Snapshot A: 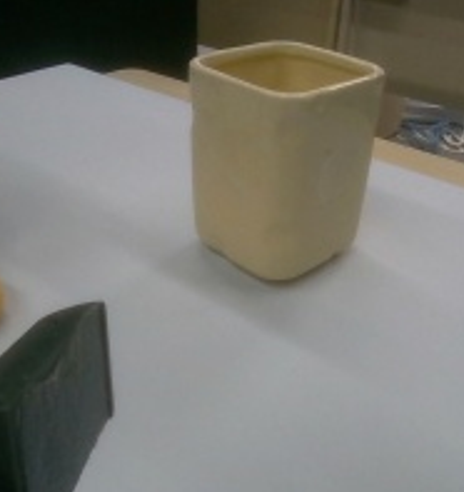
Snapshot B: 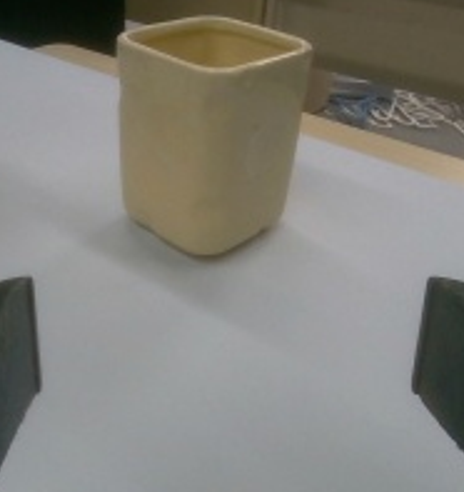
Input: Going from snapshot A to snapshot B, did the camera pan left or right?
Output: right
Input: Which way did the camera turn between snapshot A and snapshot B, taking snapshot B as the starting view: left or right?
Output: left
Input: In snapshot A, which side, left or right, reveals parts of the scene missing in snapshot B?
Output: left
